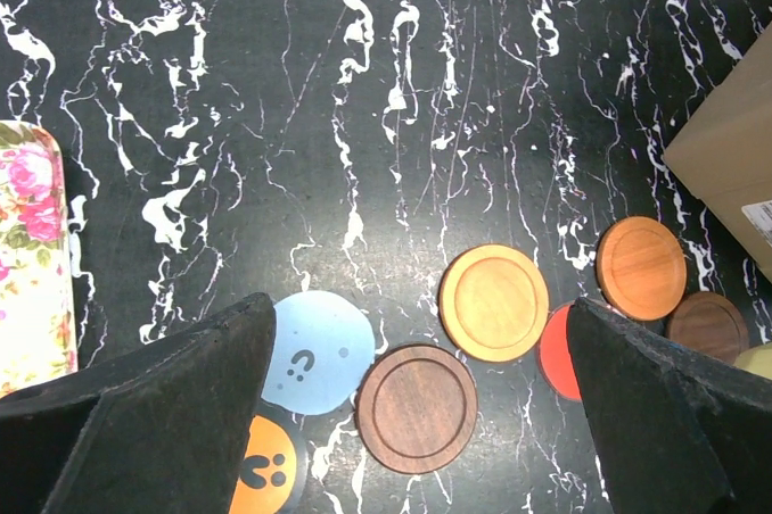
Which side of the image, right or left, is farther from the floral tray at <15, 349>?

right

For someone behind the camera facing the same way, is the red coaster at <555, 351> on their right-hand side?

yes

